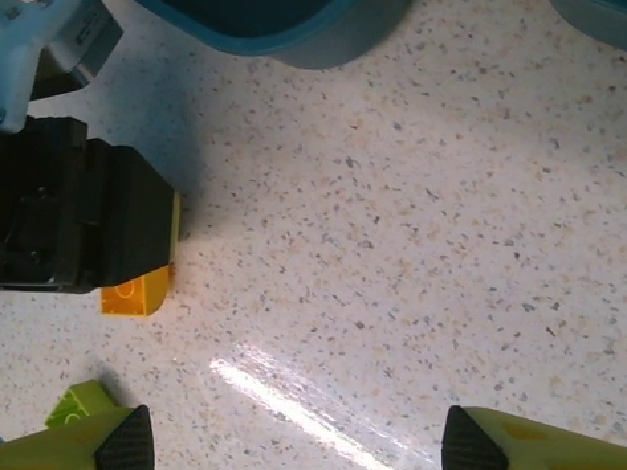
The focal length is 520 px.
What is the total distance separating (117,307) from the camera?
0.871ft

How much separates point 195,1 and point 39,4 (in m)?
0.09

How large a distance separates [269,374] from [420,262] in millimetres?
93

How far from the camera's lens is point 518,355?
210 mm

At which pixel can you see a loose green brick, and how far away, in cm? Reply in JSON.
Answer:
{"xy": [82, 404], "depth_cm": 27.5}

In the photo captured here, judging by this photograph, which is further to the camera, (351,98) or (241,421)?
(241,421)

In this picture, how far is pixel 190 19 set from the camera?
0.641 feet

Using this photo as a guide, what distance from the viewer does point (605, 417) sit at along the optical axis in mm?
198

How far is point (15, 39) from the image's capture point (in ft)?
0.62

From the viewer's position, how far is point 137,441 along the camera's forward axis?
0.08 metres

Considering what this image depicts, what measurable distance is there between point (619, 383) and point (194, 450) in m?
0.20

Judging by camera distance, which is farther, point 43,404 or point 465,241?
point 43,404

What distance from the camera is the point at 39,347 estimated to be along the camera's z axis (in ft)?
1.05

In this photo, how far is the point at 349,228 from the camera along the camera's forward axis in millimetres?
239

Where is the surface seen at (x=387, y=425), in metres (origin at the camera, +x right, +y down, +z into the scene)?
(0.033, 0.085, 0.231)

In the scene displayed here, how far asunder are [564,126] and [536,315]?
0.07 metres

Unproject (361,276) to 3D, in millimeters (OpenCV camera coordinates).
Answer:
(21, 19, 237)

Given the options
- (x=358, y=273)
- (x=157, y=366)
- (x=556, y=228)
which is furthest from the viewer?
(x=157, y=366)
